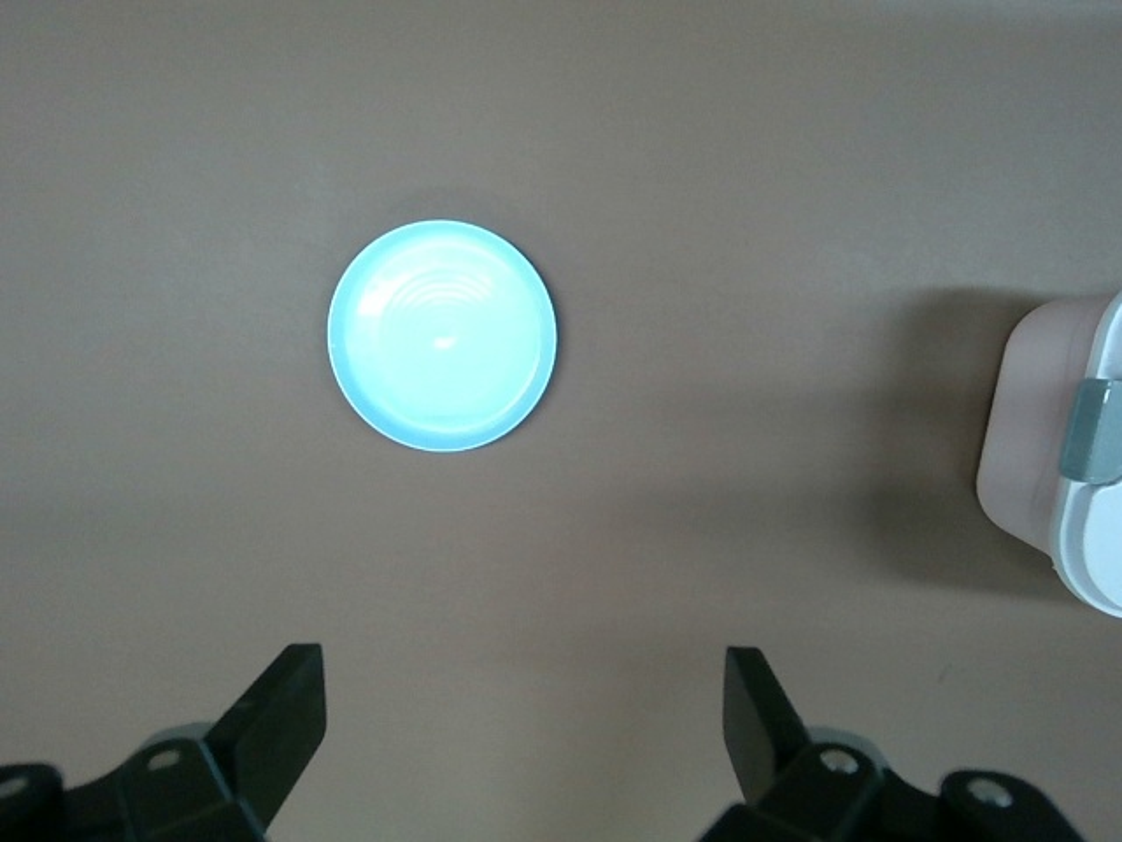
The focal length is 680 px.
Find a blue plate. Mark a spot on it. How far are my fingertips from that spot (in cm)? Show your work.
Where the fingertips would meet: at (523, 685), depth ~ 16.4 cm
Blue plate: at (442, 323), depth ~ 55.8 cm
Forward = object depth - fingertip depth = 55.8 - 16.4 = 39.4 cm
Right of the fingertips ~ -9.1 cm
Down from the fingertips ~ -14.8 cm
Straight-line distance = sqrt(forward**2 + right**2 + down**2) = sqrt(39.4**2 + (-9.1)**2 + (-14.8)**2) = 43.1 cm
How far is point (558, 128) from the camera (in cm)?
54.2
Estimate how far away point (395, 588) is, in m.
0.595
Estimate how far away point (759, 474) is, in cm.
57.9
